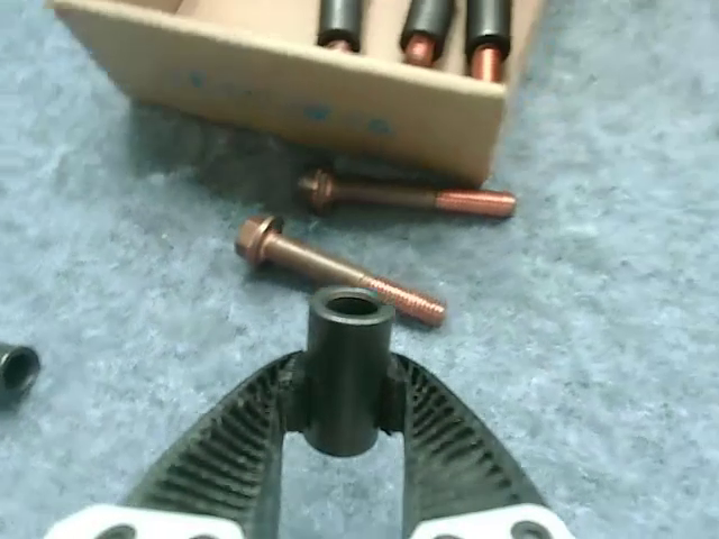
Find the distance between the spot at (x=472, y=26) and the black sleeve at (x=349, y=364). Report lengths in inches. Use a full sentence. The distance from the spot at (x=472, y=26) to the black sleeve at (x=349, y=364) is 5.6 inches.
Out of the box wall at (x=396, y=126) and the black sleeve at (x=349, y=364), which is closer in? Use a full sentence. Of the two, the box wall at (x=396, y=126) and the black sleeve at (x=349, y=364), the one nearest the camera is the black sleeve.
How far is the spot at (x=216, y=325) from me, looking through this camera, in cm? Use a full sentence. Relative to the camera, the spot at (x=216, y=325) sits at a depth of 17.8 centimetres.
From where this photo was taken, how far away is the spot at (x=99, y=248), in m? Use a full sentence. The spot at (x=99, y=248) is at a depth of 0.192 metres.
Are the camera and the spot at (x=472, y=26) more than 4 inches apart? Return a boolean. True
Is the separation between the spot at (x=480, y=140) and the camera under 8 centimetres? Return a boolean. False
